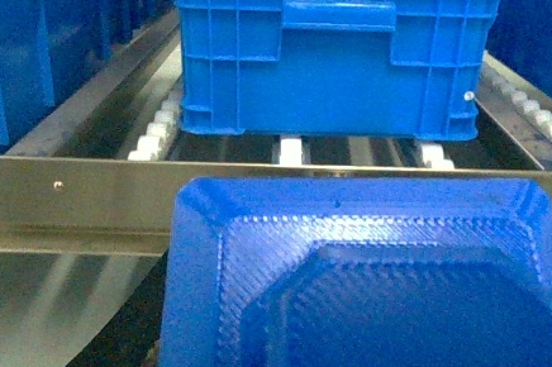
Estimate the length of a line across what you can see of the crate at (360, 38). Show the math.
Real size ≈ 29.2 cm
Edge pixels: (179, 33), (484, 42)
Size in the image = √((484 − 179)² + (42 − 33)²) = 305 px
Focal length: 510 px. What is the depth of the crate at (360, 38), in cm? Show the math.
Distance = focal length × real size / size in the image = 510 × 29.2 / 305 = 48.8 cm
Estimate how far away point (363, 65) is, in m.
0.49
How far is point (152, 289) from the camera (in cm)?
7.8
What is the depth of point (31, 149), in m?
0.44
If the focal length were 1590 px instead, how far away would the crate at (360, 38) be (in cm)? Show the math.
Distance = focal length × real size / size in the image = 1590 × 29.2 / 305 = 152.2 cm
